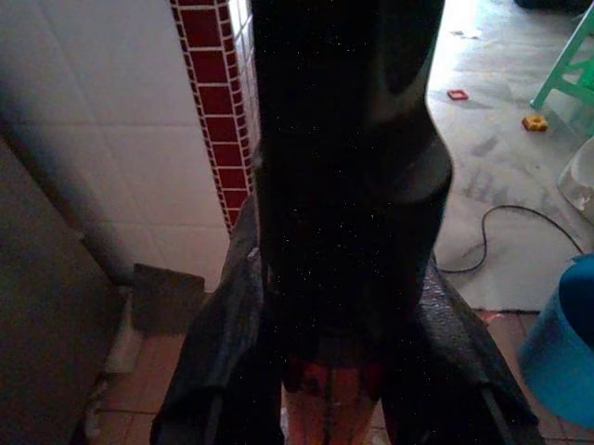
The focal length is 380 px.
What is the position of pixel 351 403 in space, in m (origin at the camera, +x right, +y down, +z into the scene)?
(0.010, 0.036, 0.072)

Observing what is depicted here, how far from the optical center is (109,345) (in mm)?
789

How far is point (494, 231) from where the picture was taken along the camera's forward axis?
1062 millimetres

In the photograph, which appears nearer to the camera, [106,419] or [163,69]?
[163,69]

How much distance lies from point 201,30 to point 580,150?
114.9 centimetres

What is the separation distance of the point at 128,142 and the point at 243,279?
2.136 feet

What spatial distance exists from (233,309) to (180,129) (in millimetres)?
594

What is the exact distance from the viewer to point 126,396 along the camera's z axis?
2.627ft

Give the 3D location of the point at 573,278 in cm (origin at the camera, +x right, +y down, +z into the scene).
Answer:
(52.1, 11.7, 72.2)

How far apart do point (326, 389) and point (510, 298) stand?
3.274 ft

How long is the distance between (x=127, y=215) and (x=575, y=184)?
3.907 feet

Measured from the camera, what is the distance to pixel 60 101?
59.5 centimetres

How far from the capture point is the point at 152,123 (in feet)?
1.983

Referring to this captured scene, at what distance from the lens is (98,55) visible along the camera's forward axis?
53.2 cm

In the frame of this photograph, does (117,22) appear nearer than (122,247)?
Yes

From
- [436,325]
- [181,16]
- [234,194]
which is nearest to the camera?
[436,325]

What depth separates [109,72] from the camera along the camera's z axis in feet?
1.801

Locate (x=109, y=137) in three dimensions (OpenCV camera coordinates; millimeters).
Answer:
(-323, -135, 636)

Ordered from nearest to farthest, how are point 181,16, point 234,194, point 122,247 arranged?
point 181,16 < point 234,194 < point 122,247

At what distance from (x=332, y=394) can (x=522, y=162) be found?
141.5 cm

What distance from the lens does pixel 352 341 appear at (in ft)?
0.198

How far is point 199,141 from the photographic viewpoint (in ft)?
2.025
